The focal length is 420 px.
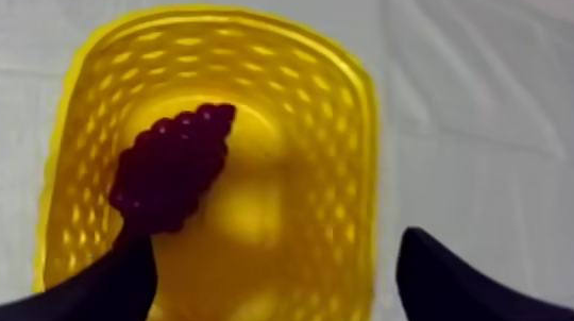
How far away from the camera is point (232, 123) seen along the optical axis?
0.30 meters

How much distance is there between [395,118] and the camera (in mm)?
358

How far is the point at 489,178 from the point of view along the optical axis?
0.37 m

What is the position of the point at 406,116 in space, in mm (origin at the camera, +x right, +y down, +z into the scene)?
(108, -40, 361)

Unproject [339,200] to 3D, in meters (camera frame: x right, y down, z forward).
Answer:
(0.032, 0.024, 0.251)

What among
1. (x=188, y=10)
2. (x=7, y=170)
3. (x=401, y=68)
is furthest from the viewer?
(x=401, y=68)

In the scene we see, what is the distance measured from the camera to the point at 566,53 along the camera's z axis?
454mm

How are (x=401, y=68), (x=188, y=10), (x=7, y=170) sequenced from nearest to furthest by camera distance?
(x=188, y=10) < (x=7, y=170) < (x=401, y=68)

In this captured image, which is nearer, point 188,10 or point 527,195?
point 188,10

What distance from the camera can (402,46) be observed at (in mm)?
376

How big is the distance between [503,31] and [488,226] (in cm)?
23.2

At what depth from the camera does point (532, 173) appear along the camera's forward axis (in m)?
0.39

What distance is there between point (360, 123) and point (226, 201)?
0.385ft

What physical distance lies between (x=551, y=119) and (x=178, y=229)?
42.4 cm

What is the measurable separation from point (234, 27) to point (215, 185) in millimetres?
118

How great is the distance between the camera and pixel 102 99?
8.71 inches

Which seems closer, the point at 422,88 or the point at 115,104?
the point at 115,104

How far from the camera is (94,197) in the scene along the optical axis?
222 mm

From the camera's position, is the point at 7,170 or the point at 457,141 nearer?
the point at 7,170

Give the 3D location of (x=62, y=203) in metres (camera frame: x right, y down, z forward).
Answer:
(-0.109, 0.021, 0.178)

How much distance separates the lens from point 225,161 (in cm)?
30.1

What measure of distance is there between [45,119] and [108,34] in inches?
4.84

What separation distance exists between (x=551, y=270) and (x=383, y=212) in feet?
0.75
